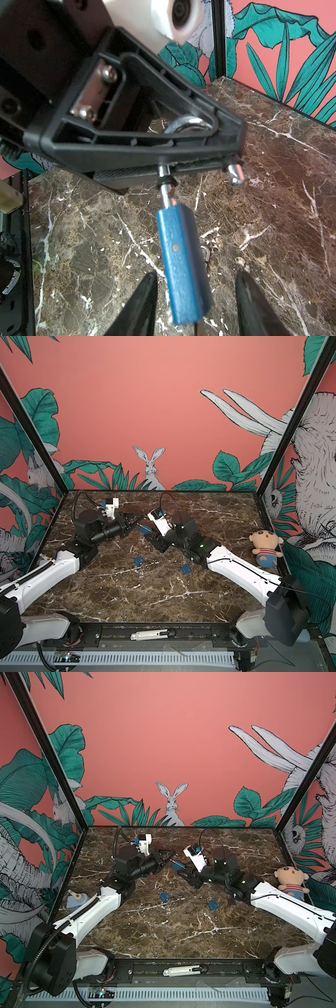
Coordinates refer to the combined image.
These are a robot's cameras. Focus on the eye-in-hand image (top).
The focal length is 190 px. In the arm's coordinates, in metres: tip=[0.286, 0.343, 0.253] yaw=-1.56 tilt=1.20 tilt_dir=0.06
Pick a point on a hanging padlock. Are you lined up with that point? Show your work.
Hanging padlock: pixel (184, 264)
Going straight down, the gripper lands at: (192, 281)
Gap right in the image ≈ 0.001 m
Gap up in the image ≈ -0.003 m
Image right, in the arm's axes = (cos(yaw), sin(yaw)) = (cos(-1.56), sin(-1.56)) = (0.011, -1.000)
Image up, in the arm's axes = (-sin(yaw), cos(yaw)) = (1.000, 0.011)
Move = gap right * image right + gap up * image up = 0.001 * (0.011, -1.000) + (-0.003) * (1.000, 0.011) = (-0.003, -0.001) m
Goal = tip + move = (0.286, 0.343) + (-0.003, -0.001) = (0.283, 0.342) m
Length of the move = sqrt((-0.003)^2 + (-0.001)^2) = 0.003 m
Lined up (within 0.02 m)? 0.003 < 0.02, so yes
